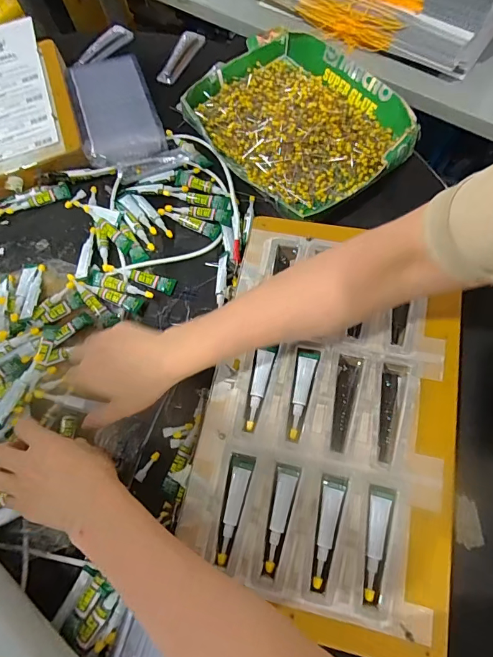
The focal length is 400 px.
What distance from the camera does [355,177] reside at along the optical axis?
1.652 ft

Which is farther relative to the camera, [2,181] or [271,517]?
[2,181]

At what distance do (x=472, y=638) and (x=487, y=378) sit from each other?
23.5 cm

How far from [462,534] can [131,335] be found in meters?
0.350

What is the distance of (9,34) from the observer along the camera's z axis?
2.053ft

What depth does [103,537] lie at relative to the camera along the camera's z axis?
0.282m

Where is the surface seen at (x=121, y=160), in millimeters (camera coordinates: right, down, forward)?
(-169, -226, 538)

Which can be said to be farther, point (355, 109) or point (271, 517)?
point (355, 109)

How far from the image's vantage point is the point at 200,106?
0.557 metres

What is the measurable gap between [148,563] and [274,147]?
18.69 inches

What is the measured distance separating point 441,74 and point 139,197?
448 millimetres

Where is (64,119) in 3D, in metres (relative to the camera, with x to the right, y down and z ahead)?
(-0.246, -0.282, 0.541)

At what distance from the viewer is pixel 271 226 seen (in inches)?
17.77

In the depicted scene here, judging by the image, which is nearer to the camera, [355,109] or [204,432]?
[204,432]

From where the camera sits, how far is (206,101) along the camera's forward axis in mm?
562

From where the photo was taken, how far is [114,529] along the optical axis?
0.282 metres

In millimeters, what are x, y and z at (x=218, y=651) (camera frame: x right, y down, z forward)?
(-16, 182, 225)

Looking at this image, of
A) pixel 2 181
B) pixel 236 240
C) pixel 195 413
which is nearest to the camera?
pixel 195 413

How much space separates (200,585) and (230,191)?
0.420 metres

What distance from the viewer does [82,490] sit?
0.304 m

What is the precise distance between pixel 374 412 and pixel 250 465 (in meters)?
0.123

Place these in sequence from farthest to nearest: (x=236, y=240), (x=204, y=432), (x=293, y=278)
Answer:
(x=236, y=240), (x=204, y=432), (x=293, y=278)

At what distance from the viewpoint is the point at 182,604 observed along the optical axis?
24.4 cm
